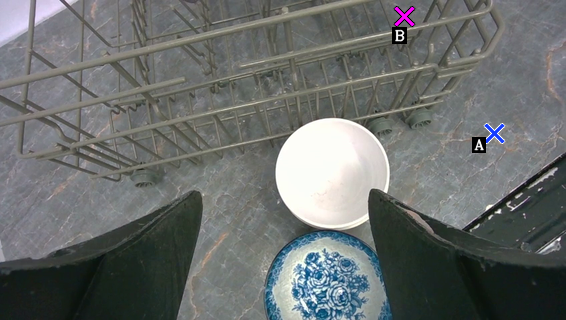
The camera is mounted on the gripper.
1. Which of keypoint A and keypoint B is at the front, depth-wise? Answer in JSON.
{"estimate": "keypoint A"}
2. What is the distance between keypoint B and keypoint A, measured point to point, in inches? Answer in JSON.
{"estimate_in": 8.8}
